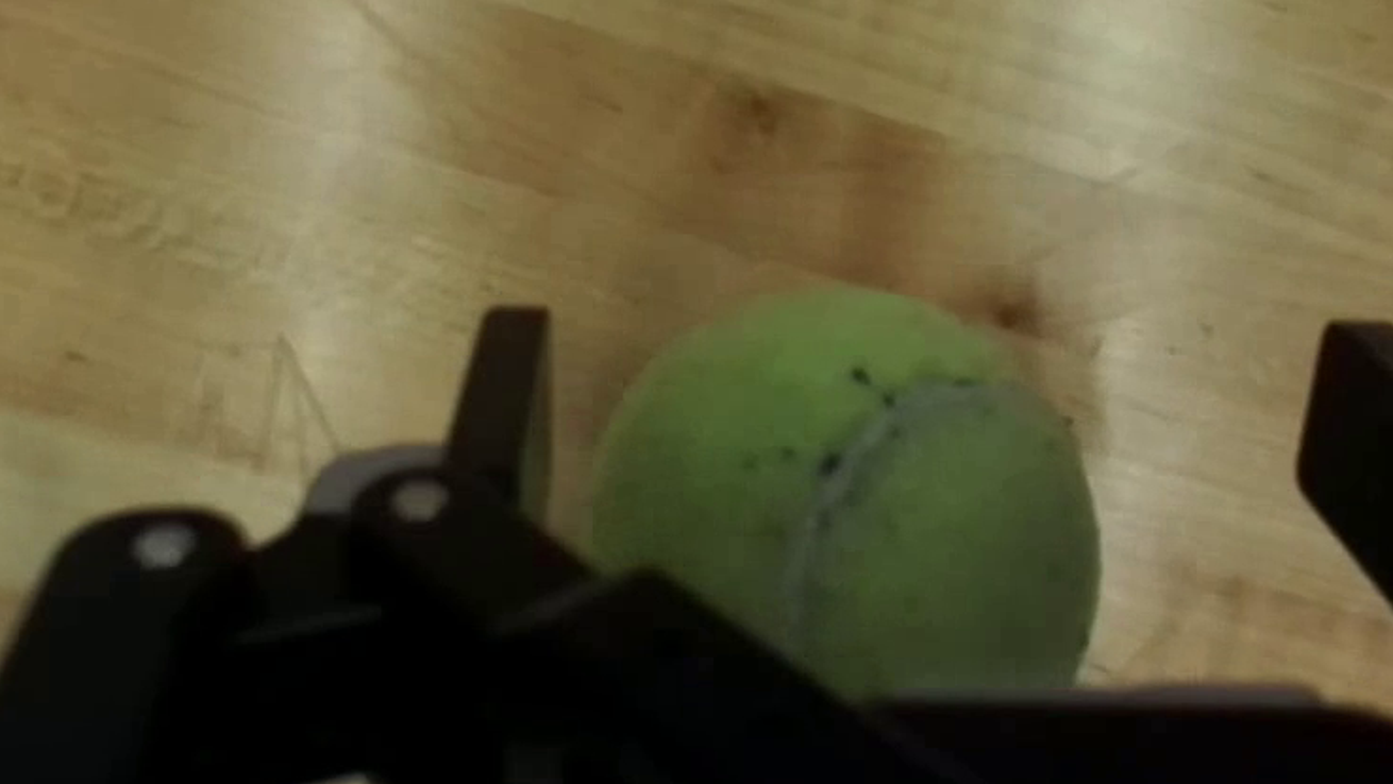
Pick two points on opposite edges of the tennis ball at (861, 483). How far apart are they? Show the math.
Actual size ≈ 6.4 cm
Edges: (643, 370), (1097, 605)
Size in the image = sqrt((1097 - 643)^2 + (605 - 370)^2) = 511 px
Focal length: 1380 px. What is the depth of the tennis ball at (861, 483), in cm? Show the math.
Depth = focal length * actual size / size in the image = 1380 * 6.4 / 511 = 17.3 cm
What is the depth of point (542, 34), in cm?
21.3
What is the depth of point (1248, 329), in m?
0.217
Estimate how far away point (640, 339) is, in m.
0.213
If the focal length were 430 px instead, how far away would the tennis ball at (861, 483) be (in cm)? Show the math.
Depth = focal length * actual size / size in the image = 430 * 6.4 / 511 = 5.4 cm
